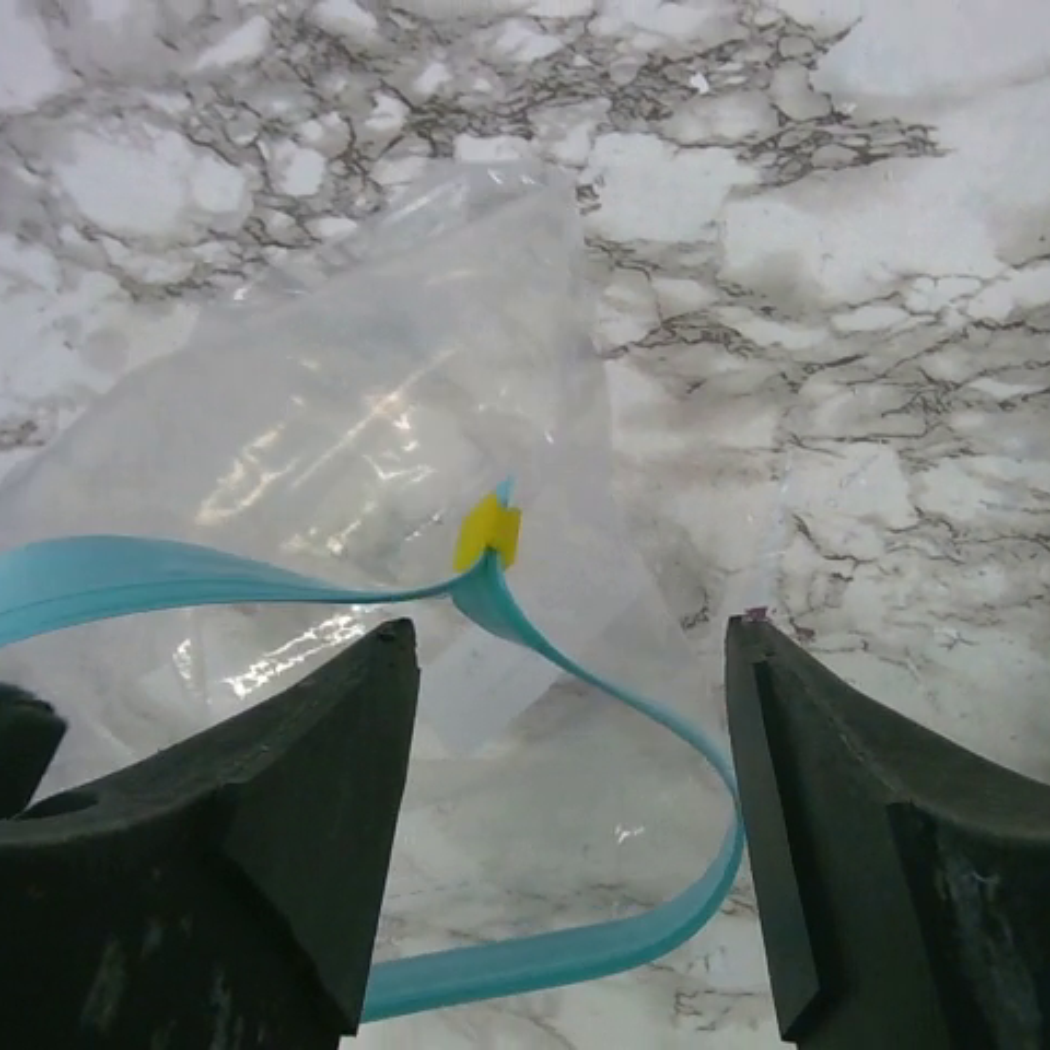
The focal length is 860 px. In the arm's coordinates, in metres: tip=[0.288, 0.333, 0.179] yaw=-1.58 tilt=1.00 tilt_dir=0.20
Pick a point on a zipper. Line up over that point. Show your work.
Zipper: pixel (652, 709)
Where the gripper would land: (735, 628)
Error right in the image ≈ -0.030 m
Error up in the image ≈ -0.028 m
Image right, in the arm's axes = (cos(yaw), sin(yaw)) = (cos(-1.58), sin(-1.58)) = (-0.009, -1.000)
Image up, in the arm's axes = (-sin(yaw), cos(yaw)) = (1.000, -0.009)
Move = error right · image right + error up · image up = -0.030 · (-0.009, -1.000) + (-0.028) · (1.000, -0.009) = (-0.028, 0.030) m
New position = tip + move = (0.288, 0.333) + (-0.028, 0.030) = (0.260, 0.363) m
Length of the move = √((-0.028)² + 0.030²) = 0.041 m
Lined up already (within 0.02 m)? 0.041 ≥ 0.02, so no
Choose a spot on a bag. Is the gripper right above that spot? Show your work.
Bag: pixel (342, 418)
Where the gripper would land: (735, 628)
Error right in the image ≈ -0.159 m
Error up in the image ≈ 0.087 m
Image right, in the arm's axes = (cos(yaw), sin(yaw)) = (cos(-1.58), sin(-1.58)) = (-0.009, -1.000)
Image up, in the arm's axes = (-sin(yaw), cos(yaw)) = (1.000, -0.009)
Move = error right · image right + error up · image up = -0.159 · (-0.009, -1.000) + 0.087 · (1.000, -0.009) = (0.088, 0.158) m
New position = tip + move = (0.288, 0.333) + (0.088, 0.158) = (0.376, 0.491) m
Length of the move = √(0.088² + 0.158²) = 0.181 m
Lined up (within 0.02 m)? 0.181 ≥ 0.02, so no
